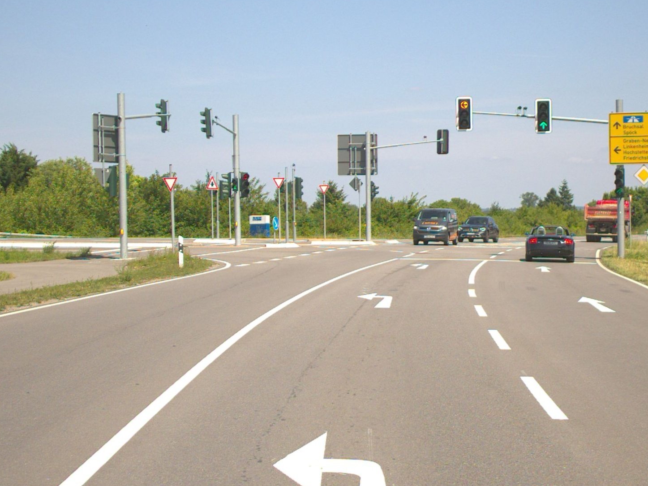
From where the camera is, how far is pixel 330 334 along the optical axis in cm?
1939

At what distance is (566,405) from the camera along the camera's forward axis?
1252 cm

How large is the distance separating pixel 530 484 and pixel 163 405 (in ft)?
14.0

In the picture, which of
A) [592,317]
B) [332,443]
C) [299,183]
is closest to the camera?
[332,443]

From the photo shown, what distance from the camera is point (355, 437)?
1063 centimetres

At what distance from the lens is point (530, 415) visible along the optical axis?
11874 mm

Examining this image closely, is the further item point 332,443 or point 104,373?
point 104,373

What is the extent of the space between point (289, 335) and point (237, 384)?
5368 millimetres

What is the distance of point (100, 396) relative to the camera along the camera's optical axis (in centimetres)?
1288

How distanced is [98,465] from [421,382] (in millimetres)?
5303

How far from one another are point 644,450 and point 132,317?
1337 centimetres

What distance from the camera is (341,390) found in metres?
13.5

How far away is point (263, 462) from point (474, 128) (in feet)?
169

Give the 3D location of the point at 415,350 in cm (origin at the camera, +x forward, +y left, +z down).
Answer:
(1726, -103, 121)

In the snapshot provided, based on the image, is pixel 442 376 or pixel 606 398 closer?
pixel 606 398

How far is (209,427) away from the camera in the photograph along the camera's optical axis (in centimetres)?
1112

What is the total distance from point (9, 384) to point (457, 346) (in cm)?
610

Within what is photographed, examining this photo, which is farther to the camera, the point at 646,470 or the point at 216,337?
the point at 216,337

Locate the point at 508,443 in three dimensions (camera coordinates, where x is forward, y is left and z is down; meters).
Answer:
(10.44, -1.26, 1.35)

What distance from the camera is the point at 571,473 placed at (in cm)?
930

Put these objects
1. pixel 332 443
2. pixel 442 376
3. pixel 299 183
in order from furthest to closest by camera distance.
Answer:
pixel 299 183, pixel 442 376, pixel 332 443

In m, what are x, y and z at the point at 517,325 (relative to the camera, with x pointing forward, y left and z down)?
(21.53, -2.72, 1.16)

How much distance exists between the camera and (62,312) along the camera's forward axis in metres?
23.9
